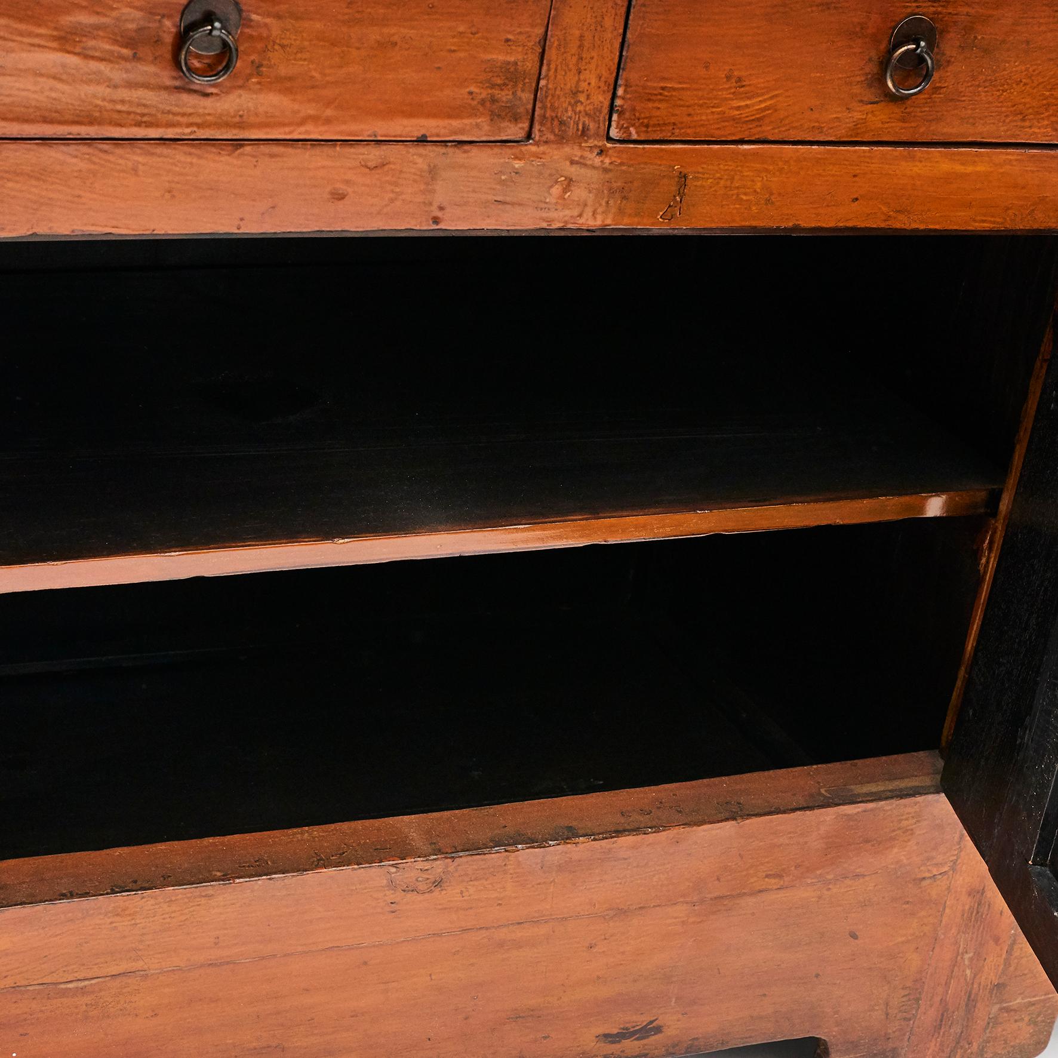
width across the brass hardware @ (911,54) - 0.03 meters
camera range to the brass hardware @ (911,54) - 1.28 meters
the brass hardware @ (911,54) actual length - 0.06 meters
